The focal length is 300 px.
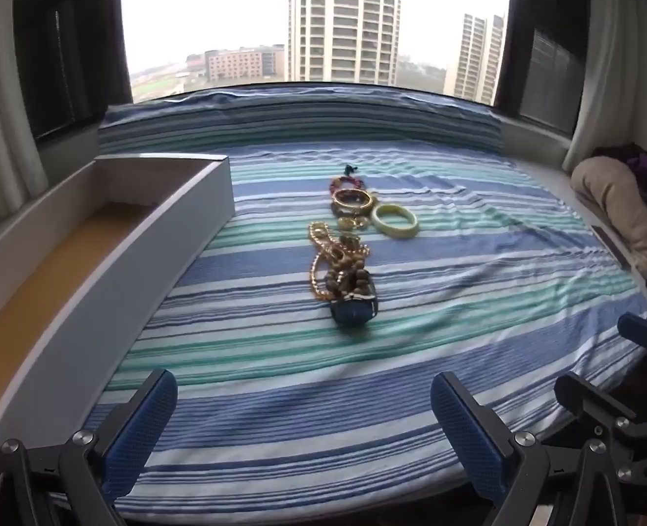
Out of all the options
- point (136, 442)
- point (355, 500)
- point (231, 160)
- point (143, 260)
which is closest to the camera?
point (136, 442)

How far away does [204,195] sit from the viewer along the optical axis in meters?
0.370

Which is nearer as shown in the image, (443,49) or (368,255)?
(368,255)

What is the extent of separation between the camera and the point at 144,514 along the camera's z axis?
0.495 ft

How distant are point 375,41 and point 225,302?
2.919 ft

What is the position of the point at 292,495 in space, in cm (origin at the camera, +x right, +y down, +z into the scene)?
(-2.2, 18.3, 18.8)

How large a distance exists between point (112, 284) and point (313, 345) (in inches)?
8.30

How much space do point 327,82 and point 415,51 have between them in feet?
1.090

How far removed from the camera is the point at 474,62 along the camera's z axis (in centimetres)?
81.6

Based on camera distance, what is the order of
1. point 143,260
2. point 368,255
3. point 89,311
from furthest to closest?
1. point 368,255
2. point 143,260
3. point 89,311

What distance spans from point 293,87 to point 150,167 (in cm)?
48.4

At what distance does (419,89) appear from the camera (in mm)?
870

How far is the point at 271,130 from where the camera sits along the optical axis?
2.304 feet

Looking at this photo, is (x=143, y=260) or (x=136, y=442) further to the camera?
(x=143, y=260)

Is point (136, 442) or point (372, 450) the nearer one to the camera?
point (136, 442)

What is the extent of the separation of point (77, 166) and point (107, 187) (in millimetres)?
324

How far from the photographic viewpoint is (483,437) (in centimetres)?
6.8

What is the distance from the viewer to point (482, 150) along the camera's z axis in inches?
32.84

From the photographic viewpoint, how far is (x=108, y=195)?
0.489 meters

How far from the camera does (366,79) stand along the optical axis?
2.713 feet

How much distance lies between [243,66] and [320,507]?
3.188 feet

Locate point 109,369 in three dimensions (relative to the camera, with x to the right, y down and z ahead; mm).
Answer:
(-219, 105, 240)

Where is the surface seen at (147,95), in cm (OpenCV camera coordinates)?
(-51.1, -51.9, 69.6)
